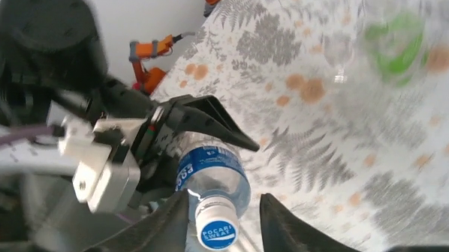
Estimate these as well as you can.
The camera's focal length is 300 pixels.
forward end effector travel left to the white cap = 1.9cm
